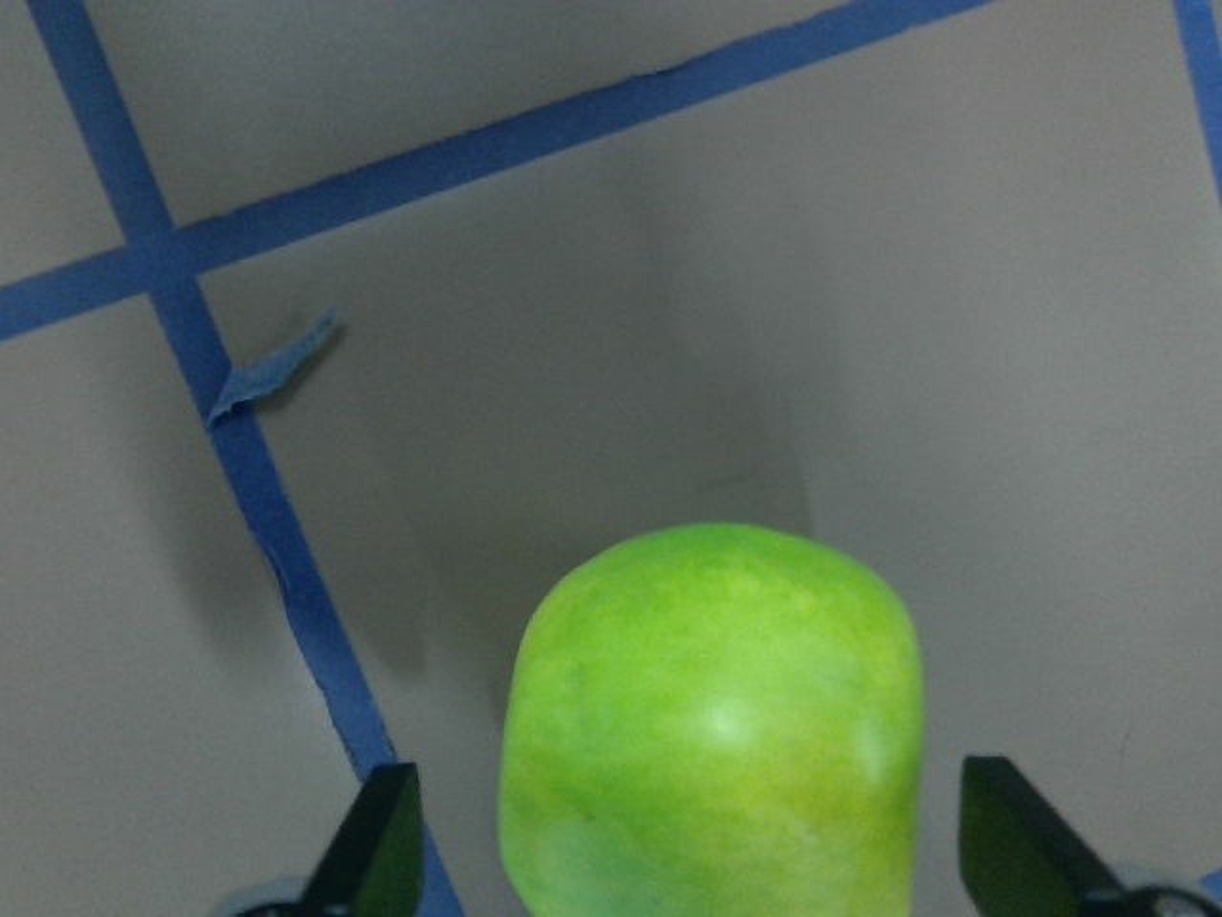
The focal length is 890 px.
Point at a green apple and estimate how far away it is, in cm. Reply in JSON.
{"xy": [711, 759], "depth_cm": 13.3}
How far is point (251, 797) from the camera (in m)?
0.184
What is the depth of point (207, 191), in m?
0.170
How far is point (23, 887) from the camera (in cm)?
17.7
